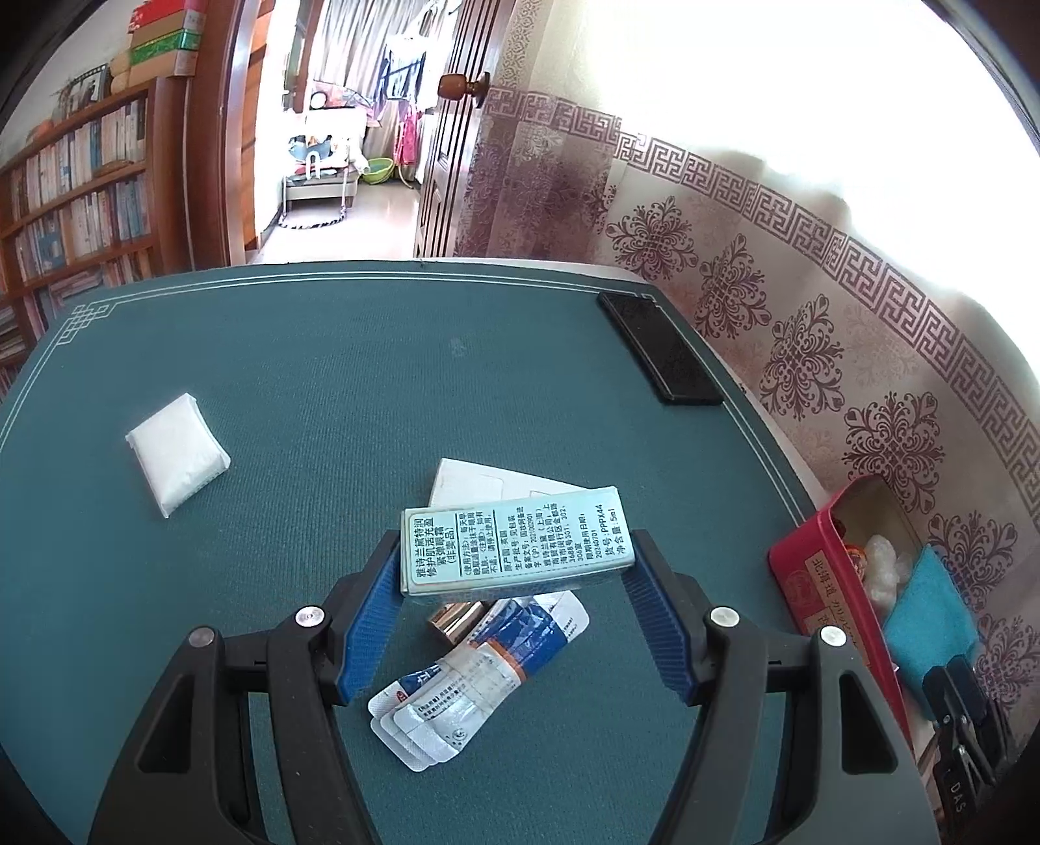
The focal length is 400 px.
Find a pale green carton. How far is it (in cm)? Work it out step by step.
Pixel: (514, 550)
Edge pixels: (400, 560), (628, 528)
Size in the image = √((628 − 400)² + (560 − 528)²) = 230 px
Real size ≈ 6.2 cm
Distance = focal length × real size ÷ size in the image = 400 × 6.2 ÷ 230 = 10.8 cm
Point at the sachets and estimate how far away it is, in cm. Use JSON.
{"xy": [468, 676], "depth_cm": 13.3}
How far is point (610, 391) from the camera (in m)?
0.314
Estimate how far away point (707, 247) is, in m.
0.436
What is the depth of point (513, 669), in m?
0.141
